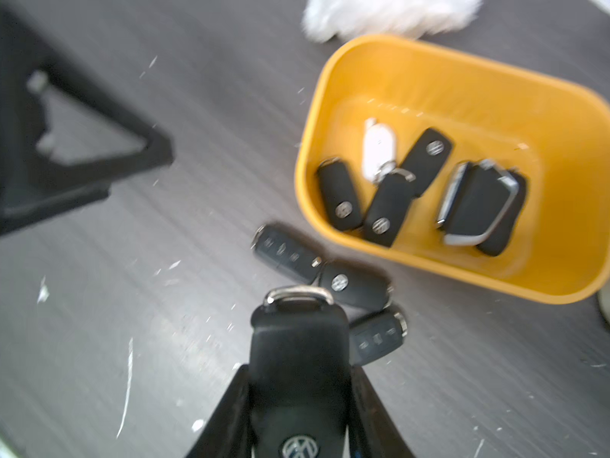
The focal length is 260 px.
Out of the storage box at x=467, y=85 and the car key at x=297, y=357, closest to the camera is the car key.
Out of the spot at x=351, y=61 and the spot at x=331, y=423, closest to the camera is the spot at x=331, y=423.
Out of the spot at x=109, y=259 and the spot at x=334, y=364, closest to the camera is the spot at x=334, y=364.
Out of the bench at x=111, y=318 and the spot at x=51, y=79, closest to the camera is the spot at x=51, y=79.
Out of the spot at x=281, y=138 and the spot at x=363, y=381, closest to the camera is the spot at x=363, y=381.
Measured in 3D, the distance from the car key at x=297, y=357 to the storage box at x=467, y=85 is 252 mm.
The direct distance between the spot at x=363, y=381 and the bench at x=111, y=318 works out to 269 mm.
